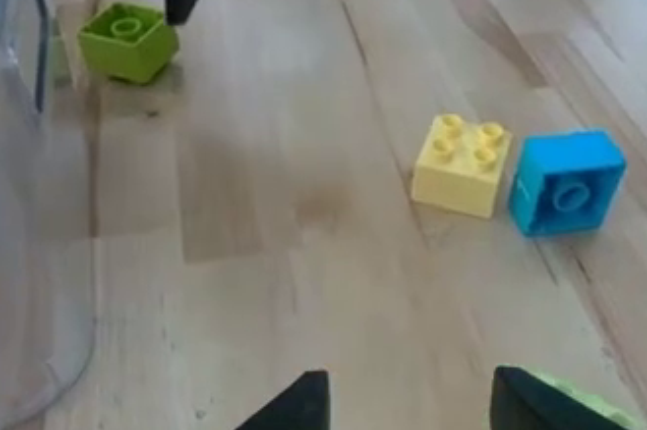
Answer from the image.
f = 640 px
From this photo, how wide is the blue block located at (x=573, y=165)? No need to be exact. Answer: 37mm
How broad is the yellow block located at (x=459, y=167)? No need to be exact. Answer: 30mm
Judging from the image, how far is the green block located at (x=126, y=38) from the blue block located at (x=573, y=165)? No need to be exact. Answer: 206mm
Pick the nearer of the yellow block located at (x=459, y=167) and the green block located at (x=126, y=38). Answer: the yellow block
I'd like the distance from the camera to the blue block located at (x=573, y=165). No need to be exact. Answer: 220mm
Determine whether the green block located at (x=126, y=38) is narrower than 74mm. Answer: yes
